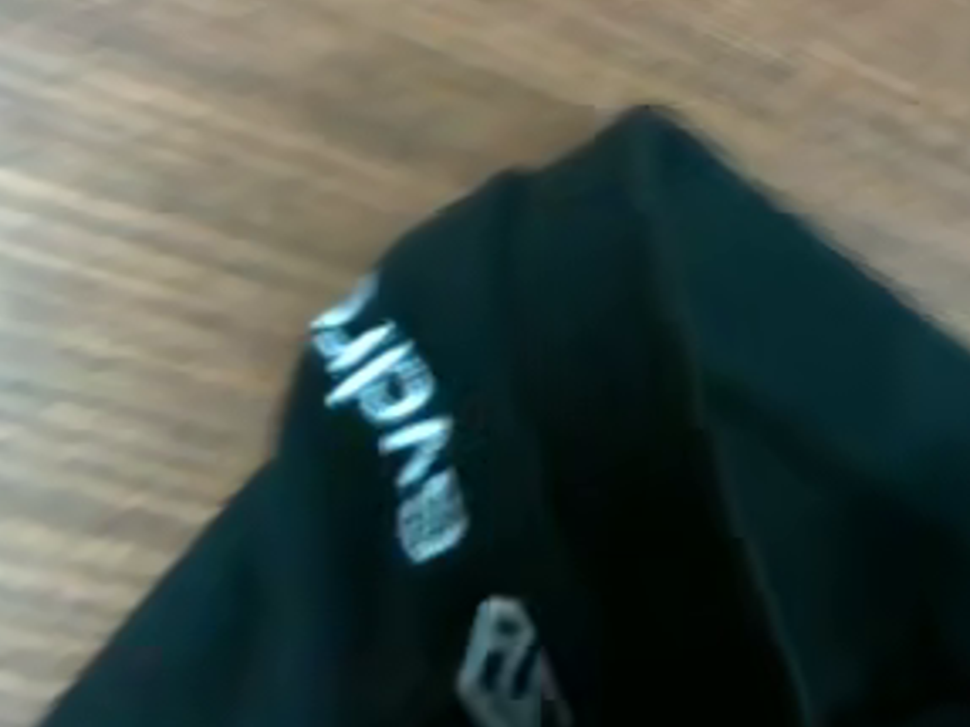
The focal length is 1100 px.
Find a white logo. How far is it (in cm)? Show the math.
Location: (376, 370)
Endpoints: (336, 309), (458, 538)
Size in pixels = √((458 − 336)² + (538 − 309)²) = 259 px
Real size ≈ 2.9 cm
Distance from the camera = focal length × real size ÷ size in pixels = 1100 × 2.9 ÷ 259 = 12.3 cm
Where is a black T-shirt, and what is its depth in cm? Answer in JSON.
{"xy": [633, 424], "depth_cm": 13.1}
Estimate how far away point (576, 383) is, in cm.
12.9
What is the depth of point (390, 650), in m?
0.120
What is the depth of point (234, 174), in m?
0.118
